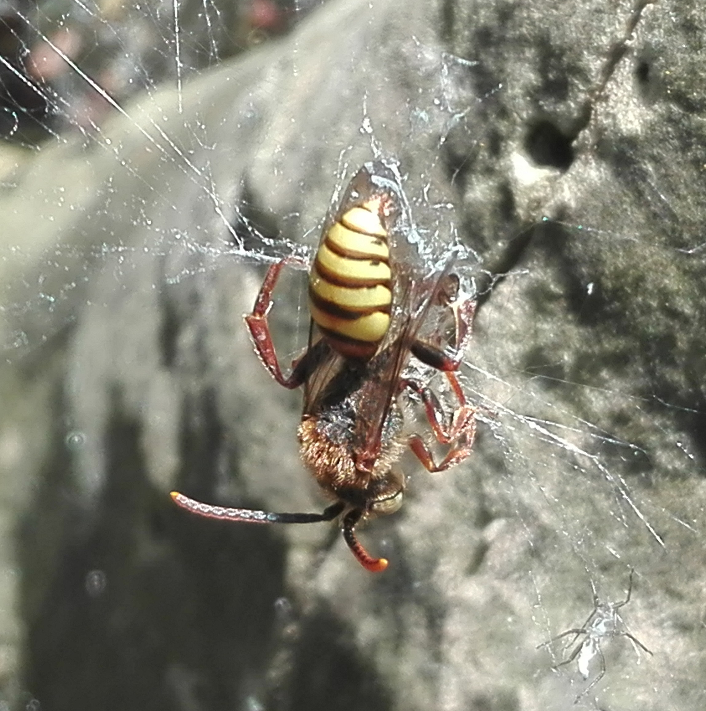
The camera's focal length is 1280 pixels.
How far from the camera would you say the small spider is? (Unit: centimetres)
4.3 cm
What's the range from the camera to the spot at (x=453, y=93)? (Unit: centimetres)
4.2 cm
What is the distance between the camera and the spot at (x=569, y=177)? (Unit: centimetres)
4.0 cm
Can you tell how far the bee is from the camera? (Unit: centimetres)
4.1 cm
